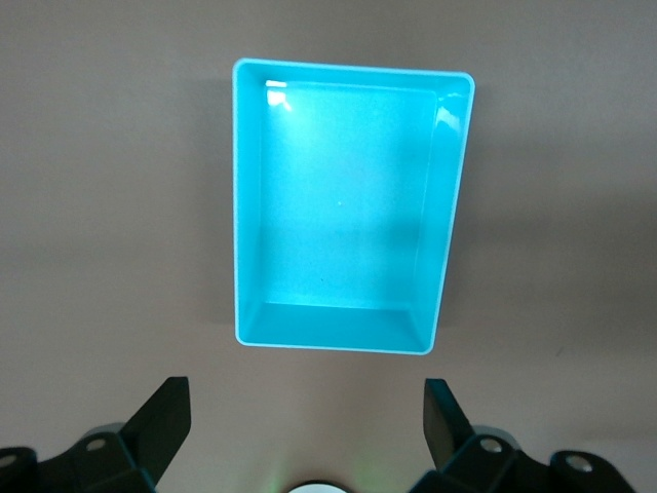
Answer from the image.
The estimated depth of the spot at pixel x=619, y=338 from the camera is 600 millimetres.
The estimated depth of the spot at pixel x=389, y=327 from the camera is 539 millimetres.
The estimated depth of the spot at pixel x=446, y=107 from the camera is 466 millimetres.
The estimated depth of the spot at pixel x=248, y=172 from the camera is 467 millimetres.
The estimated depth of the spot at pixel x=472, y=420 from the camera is 647 millimetres.
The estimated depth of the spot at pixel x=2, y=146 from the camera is 508 millimetres.
